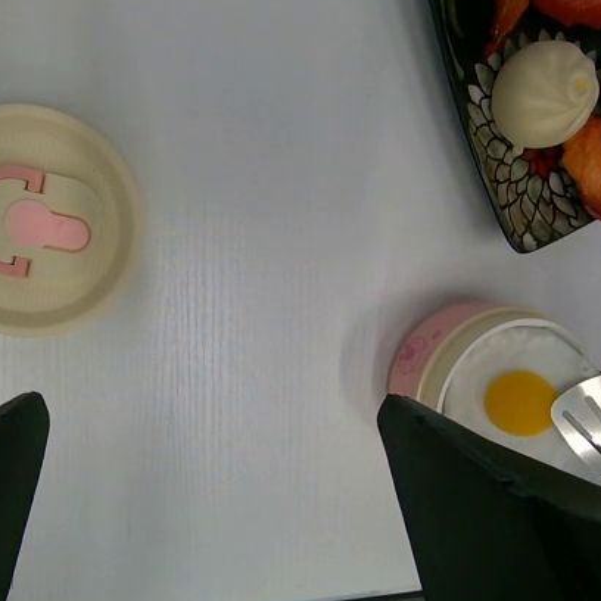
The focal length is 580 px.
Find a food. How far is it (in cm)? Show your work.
Position in the image: (544, 95)
Edge pixels: (492, 95), (598, 95)
Size in the image = 598 − 492 = 106 px
True size ≈ 5.7 cm
Depth = focal length × true size / size in the image = 580 × 5.7 / 106 = 31.2 cm
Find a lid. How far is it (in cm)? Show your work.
Position in the image: (24, 220)
Edge pixels: (23, 105), (23, 335)
Size in the image = 335 − 105 = 230 px
True size ≈ 11.4 cm
Depth = focal length × true size / size in the image = 580 × 11.4 / 230 = 28.7 cm
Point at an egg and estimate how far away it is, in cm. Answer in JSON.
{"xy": [508, 380], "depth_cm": 33.1}
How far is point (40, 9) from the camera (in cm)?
28.3
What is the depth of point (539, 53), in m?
0.315
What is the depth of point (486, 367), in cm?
32.9
